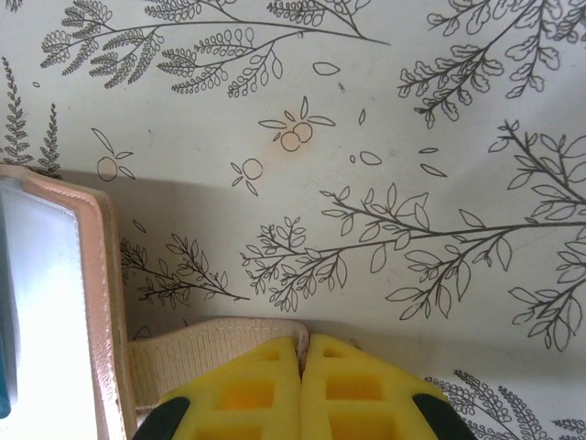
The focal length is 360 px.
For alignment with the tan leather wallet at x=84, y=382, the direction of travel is left.
